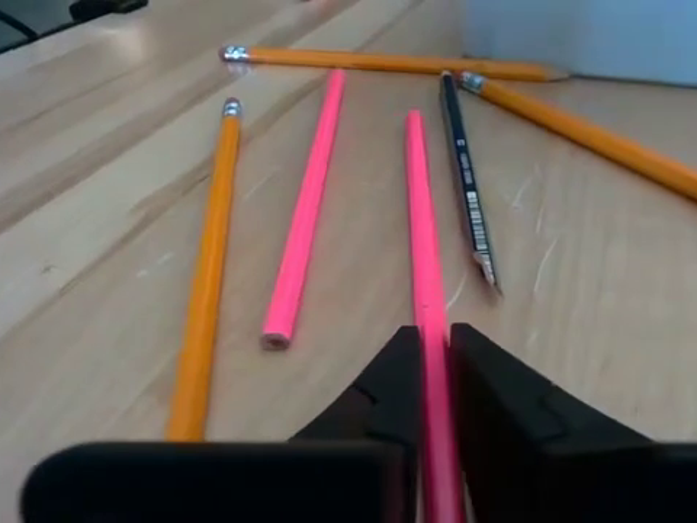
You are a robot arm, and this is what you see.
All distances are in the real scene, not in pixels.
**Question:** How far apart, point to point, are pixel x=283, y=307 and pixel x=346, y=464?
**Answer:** About 7.5 cm

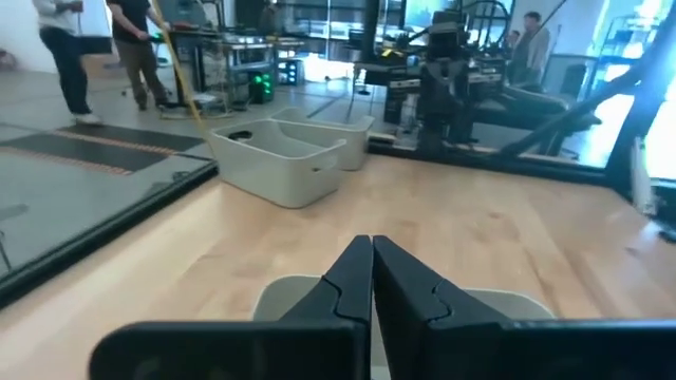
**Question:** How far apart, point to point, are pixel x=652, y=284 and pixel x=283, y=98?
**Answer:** About 536.1 cm

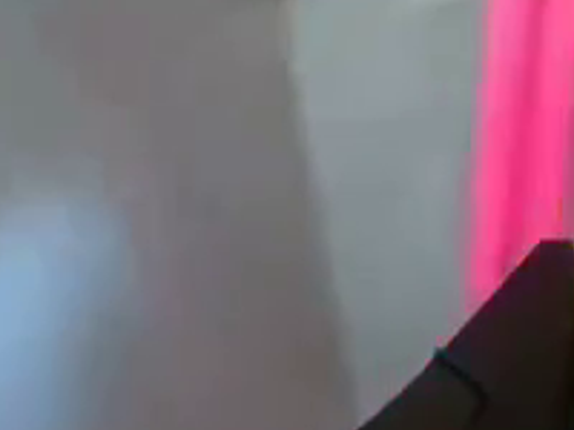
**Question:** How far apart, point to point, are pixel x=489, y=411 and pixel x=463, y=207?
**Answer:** About 9.8 cm

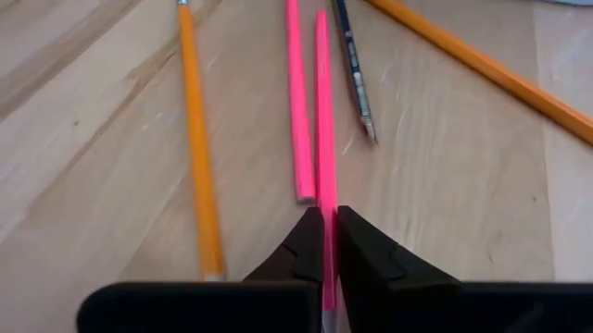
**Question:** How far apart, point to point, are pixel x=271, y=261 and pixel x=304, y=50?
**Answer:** About 11.0 cm

